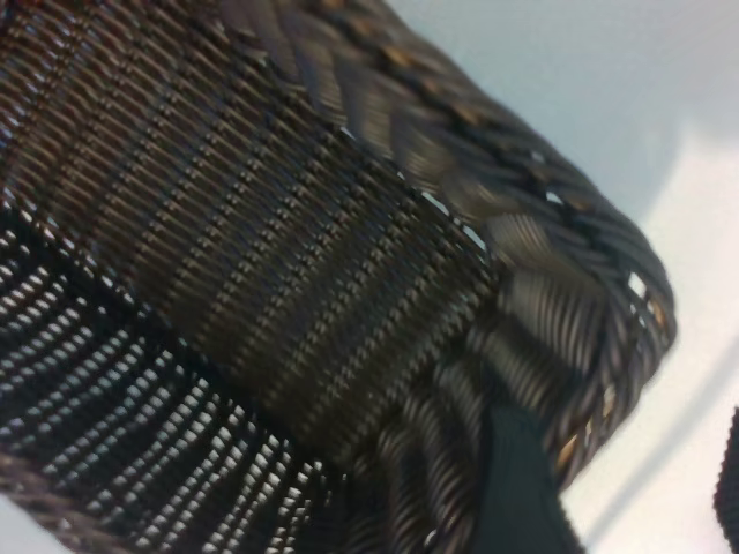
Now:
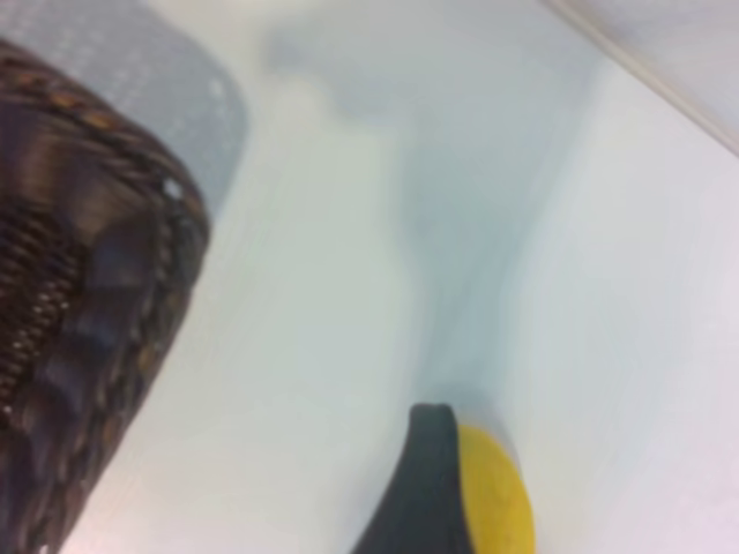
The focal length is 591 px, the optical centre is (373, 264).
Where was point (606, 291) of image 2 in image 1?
out of view
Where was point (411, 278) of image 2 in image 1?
out of view
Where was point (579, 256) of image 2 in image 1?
out of view
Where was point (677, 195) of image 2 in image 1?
out of view
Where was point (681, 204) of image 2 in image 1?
out of view
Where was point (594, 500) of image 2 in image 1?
out of view
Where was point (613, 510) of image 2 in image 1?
out of view
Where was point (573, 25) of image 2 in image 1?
out of view
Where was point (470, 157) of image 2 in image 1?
out of view
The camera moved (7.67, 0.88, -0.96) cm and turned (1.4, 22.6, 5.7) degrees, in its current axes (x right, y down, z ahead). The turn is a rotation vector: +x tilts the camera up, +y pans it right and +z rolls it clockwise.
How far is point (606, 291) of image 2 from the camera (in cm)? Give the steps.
Same point in image 1: out of view, so can't triangulate
Depth by eye ≈ 36.7 cm
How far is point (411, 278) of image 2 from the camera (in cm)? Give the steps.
Same point in image 1: out of view, so can't triangulate
Depth by eye ≈ 33.0 cm
